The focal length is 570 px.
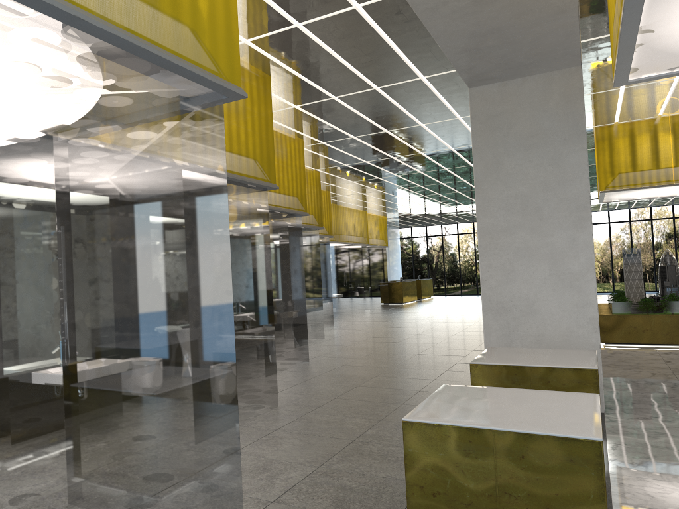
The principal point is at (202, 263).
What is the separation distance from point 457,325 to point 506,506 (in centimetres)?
2034

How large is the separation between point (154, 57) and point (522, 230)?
7751mm

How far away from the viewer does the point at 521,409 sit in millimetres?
4538

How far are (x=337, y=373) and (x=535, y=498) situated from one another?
9167 mm

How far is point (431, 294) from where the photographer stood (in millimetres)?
44633

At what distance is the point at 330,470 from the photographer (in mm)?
6642

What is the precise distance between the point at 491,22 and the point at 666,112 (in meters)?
10.4

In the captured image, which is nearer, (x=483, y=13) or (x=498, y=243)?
(x=483, y=13)

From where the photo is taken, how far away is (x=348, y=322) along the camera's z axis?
26.1 metres

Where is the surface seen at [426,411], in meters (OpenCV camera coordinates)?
(1.82, 1.21, 4.59)

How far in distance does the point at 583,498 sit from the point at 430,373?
9120 millimetres

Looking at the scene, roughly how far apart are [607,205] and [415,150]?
28115 mm

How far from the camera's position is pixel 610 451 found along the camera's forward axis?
6879 mm

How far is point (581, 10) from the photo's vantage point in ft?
26.5

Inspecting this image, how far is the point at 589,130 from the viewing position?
1546cm

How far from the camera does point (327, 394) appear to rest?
10.8 meters

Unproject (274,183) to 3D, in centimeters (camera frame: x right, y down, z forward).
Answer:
(129, -141, 1006)

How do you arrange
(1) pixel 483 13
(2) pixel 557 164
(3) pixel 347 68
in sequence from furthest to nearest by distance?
1. (3) pixel 347 68
2. (2) pixel 557 164
3. (1) pixel 483 13

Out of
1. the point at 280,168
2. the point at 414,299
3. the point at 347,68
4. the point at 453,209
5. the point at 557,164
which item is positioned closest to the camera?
the point at 557,164

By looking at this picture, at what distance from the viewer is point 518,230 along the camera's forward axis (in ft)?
30.4

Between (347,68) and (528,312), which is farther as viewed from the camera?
(347,68)

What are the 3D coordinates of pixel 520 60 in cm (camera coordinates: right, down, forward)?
(477, -303, 847)

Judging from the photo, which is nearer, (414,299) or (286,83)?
(286,83)
